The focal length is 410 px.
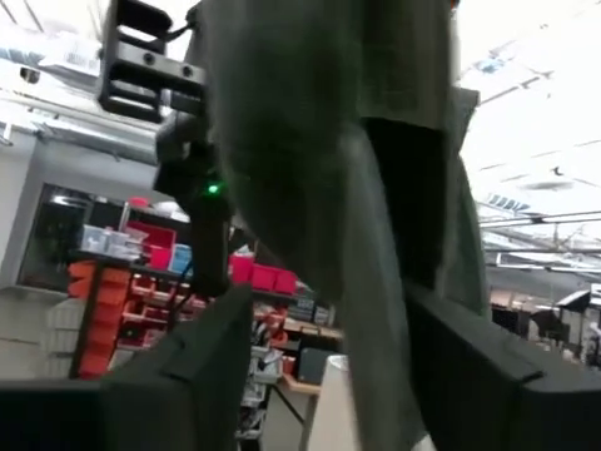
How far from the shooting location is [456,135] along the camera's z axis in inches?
4.37

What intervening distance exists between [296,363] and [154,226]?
7.933 feet

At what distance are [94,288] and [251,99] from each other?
8.283 feet

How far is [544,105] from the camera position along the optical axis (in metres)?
3.31

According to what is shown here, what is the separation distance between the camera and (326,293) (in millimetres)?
105

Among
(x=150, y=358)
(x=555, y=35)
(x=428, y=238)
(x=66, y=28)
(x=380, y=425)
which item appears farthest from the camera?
(x=66, y=28)

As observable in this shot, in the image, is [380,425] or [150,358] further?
[380,425]

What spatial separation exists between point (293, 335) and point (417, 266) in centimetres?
230.6

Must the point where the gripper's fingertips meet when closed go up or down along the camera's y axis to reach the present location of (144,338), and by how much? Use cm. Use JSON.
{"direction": "down", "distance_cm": 56.3}

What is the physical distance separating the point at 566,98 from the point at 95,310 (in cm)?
365.3

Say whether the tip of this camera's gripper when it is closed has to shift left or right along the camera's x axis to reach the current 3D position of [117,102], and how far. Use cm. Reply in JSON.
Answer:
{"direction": "left", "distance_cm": 10.4}

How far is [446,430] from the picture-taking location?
3.14 inches

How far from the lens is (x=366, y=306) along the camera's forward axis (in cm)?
9.2

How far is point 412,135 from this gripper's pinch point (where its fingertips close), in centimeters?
5.0

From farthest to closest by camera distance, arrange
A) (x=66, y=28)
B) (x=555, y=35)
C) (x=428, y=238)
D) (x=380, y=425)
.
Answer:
(x=66, y=28)
(x=555, y=35)
(x=428, y=238)
(x=380, y=425)

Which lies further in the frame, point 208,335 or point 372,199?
point 372,199

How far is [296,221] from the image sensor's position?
0.355 feet

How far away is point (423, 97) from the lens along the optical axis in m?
0.10

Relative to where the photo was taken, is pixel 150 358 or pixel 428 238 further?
pixel 428 238

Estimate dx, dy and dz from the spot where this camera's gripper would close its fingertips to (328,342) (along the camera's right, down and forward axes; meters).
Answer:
(0.159, 0.679, 2.309)

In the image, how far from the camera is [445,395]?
0.08m

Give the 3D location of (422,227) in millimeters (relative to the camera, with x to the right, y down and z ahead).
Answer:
(34, 1, 113)

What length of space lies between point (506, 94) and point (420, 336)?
12.124 ft

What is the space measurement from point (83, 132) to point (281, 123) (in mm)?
5143

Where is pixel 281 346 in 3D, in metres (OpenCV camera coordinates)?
(-0.108, 0.658, 2.197)

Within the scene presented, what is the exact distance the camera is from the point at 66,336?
7.617 feet

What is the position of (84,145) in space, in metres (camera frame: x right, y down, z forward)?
(-2.586, -0.951, 4.713)
